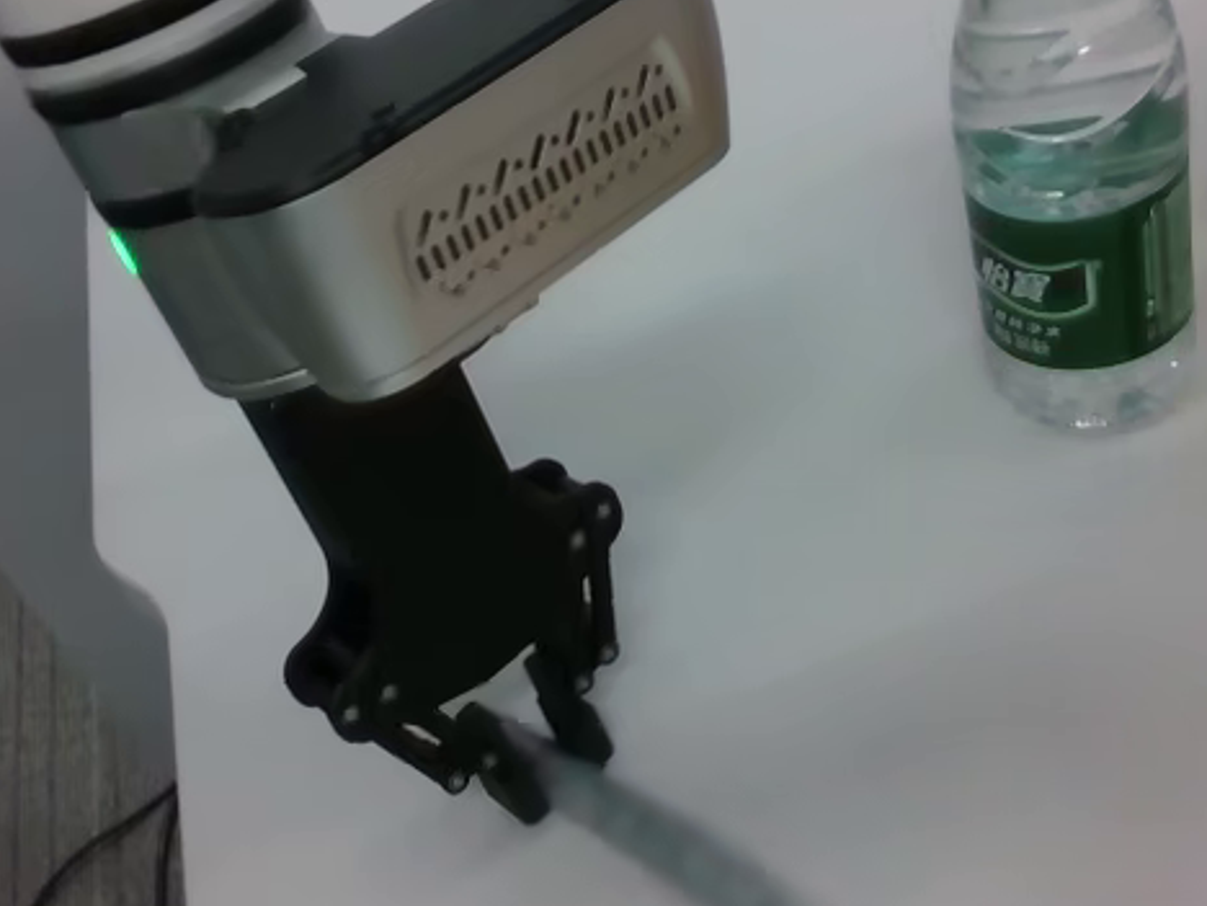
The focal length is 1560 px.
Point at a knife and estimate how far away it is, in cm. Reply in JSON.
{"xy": [666, 850], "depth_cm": 39.9}
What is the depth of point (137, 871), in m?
1.374
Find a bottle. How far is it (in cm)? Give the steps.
Location: (1079, 163)
Edges: (953, 116), (1187, 108)
Span in the image = √((1187 - 953)² + (116 - 108)²) = 234 px
Physical span ≈ 5.8 cm
Depth = focal length × physical span / span in the image = 1560 × 5.8 / 234 = 38.7 cm
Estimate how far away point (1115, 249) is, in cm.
41.9
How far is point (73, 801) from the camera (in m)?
1.455
